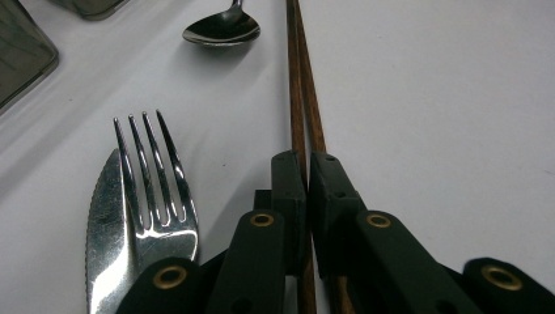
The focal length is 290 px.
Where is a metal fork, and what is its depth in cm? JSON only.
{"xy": [166, 238], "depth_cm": 10.3}
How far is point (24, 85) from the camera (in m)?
0.125
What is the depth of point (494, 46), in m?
0.164
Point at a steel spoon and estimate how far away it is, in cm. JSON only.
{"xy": [228, 29], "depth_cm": 13.8}
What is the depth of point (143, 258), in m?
0.097
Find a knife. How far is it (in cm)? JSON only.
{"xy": [109, 258], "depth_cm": 9.5}
